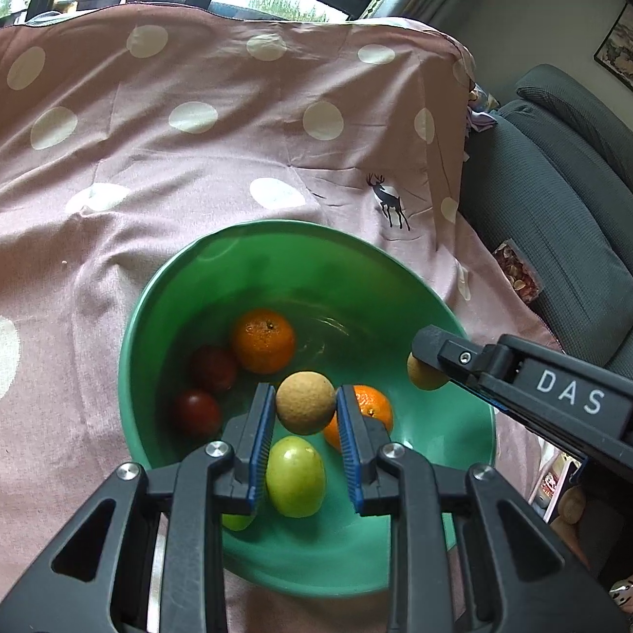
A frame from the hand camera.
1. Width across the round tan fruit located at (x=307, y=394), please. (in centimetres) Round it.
Best guess: 2 cm.
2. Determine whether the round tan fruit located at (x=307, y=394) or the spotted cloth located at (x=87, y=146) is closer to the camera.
The round tan fruit is in front.
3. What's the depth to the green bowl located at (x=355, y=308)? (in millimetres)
231 mm.
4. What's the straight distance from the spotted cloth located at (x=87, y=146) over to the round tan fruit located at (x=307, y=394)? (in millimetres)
About 350 mm, straight-line.
